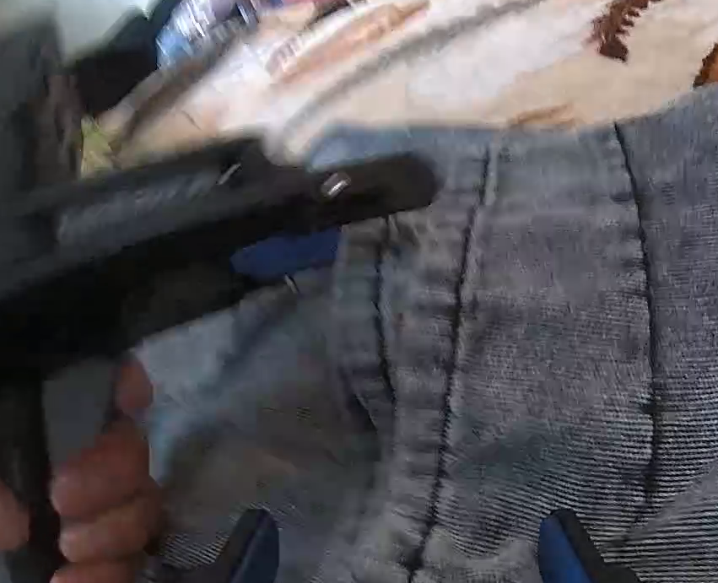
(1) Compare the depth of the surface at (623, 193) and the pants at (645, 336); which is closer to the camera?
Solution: the pants at (645, 336)
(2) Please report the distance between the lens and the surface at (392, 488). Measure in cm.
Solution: 13.2 centimeters
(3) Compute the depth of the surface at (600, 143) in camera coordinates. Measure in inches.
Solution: 6.3 inches
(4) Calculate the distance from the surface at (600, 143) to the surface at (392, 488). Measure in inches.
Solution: 5.2 inches
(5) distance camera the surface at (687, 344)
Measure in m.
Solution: 0.113 meters
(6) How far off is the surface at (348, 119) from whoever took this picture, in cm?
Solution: 33.8 centimeters
